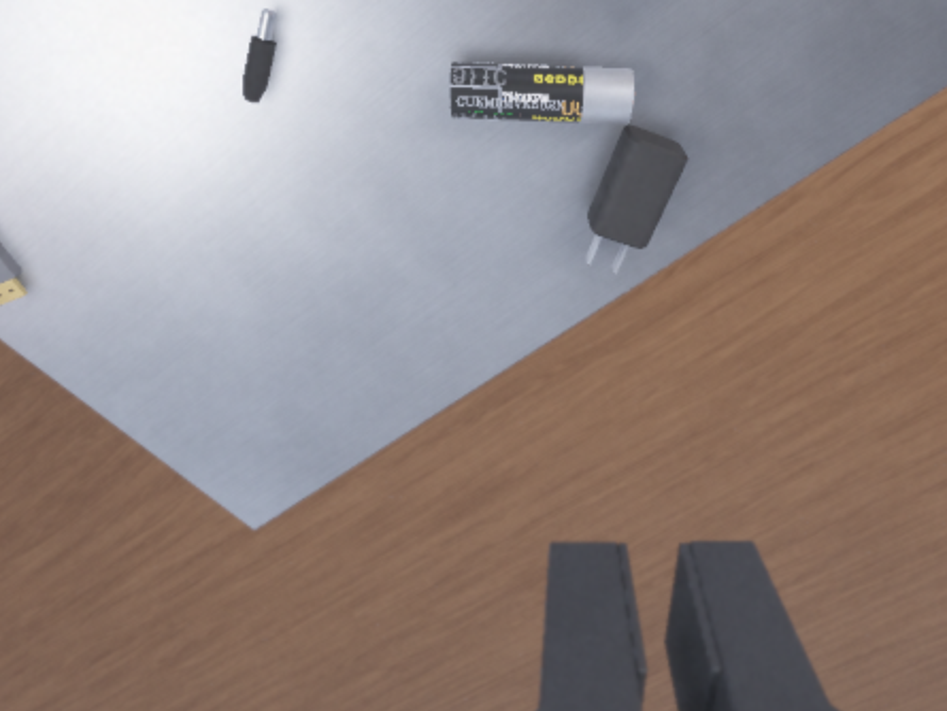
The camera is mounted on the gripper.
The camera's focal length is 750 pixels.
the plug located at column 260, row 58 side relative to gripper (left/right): Left.
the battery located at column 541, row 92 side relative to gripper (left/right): Left.
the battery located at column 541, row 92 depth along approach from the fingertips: 21.3 cm.
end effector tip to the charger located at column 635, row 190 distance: 21.5 cm.
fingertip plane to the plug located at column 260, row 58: 22.3 cm.
